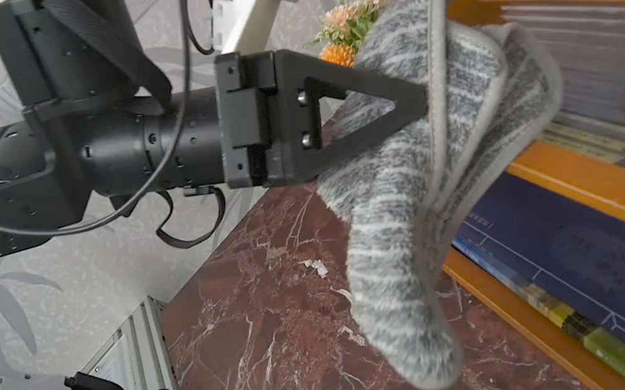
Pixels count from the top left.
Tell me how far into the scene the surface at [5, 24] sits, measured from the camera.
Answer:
Around 20.0 cm.
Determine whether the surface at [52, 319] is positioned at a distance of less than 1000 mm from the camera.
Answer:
Yes.
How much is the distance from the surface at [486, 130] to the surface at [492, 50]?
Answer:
Around 3.8 cm.
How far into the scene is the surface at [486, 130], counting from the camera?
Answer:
Around 23.6 cm.
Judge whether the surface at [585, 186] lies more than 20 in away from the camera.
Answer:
No.
